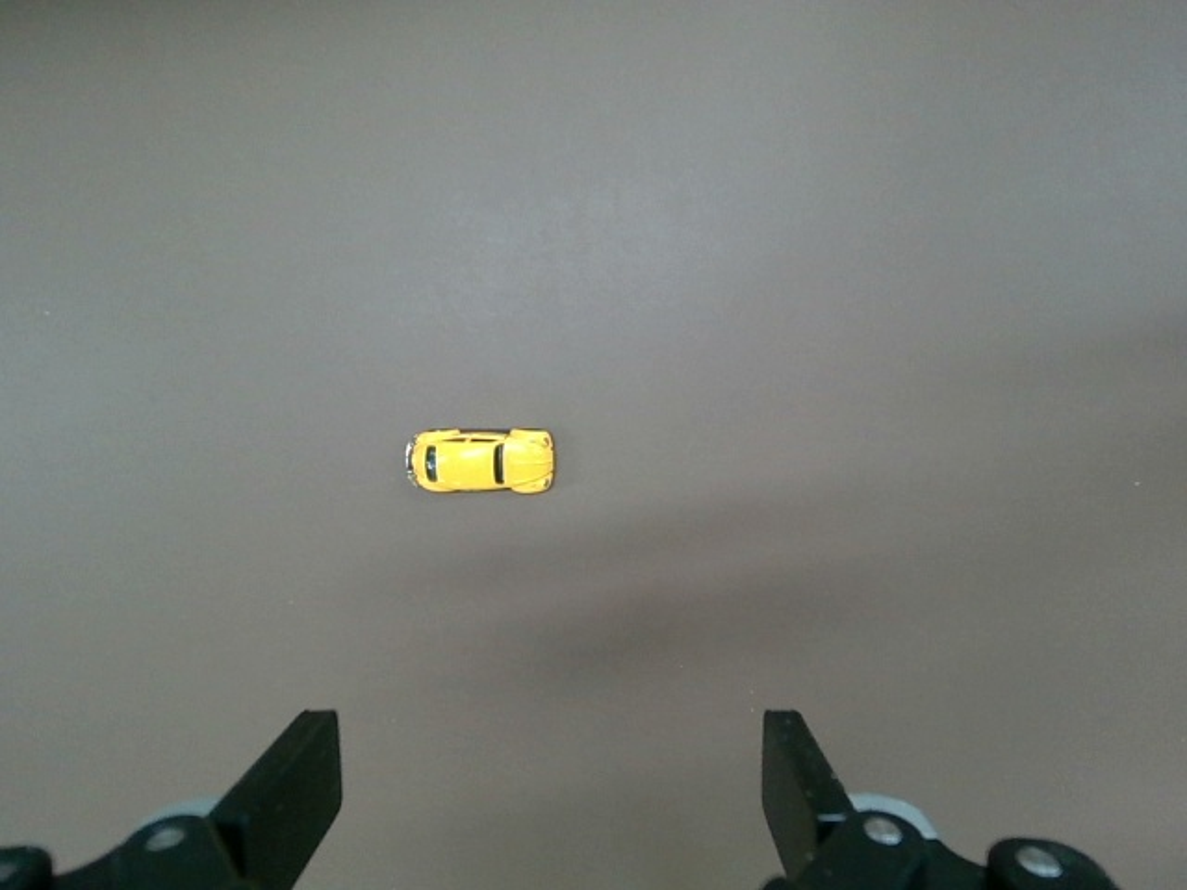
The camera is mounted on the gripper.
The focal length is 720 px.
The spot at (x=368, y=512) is 0.0 in above the table.
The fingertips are 15.4 in off the table.
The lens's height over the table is 21.5 in.
